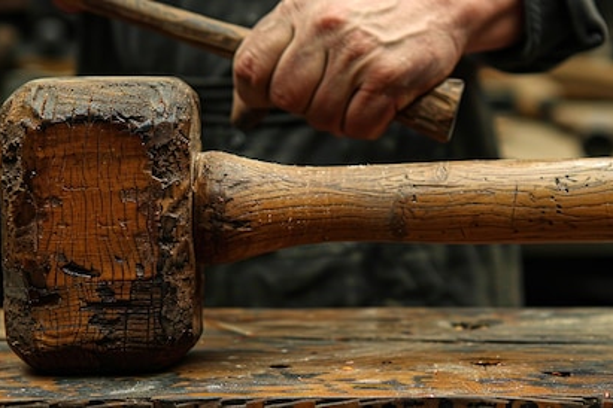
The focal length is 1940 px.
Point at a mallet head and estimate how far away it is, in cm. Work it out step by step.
Position in the image: (99, 224)
Edge pixels: (96, 78), (102, 370)
Size in the image = √((102 - 96)² + (370 - 78)²) = 292 px
Real size ≈ 14.0 cm
Depth = focal length · real size / size in the image = 1940 · 14.0 / 292 = 93.0 cm
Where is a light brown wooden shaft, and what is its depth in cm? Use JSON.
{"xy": [431, 201], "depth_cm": 95.1}
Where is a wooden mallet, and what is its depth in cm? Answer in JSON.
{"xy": [212, 209], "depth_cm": 95.2}
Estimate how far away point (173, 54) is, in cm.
124.5
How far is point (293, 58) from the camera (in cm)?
104.0
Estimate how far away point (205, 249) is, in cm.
96.0
